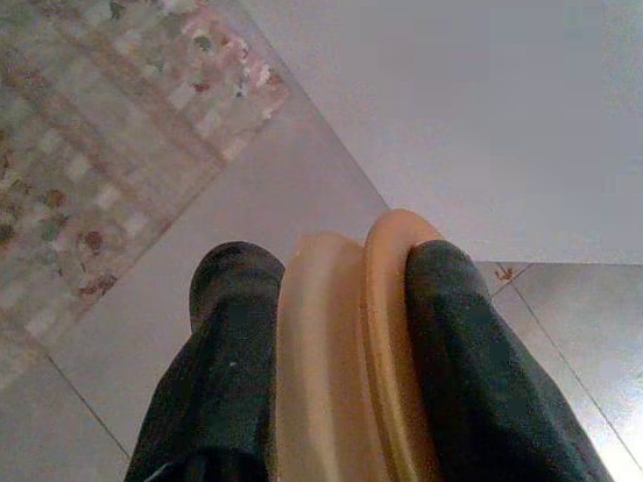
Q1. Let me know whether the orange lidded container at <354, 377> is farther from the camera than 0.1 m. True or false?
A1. False

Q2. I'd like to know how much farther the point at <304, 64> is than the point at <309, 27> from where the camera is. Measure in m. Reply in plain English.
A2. The point at <304, 64> is farther by 0.087 m.

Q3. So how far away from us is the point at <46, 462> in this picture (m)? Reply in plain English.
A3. The point at <46, 462> sits about 0.625 m away.

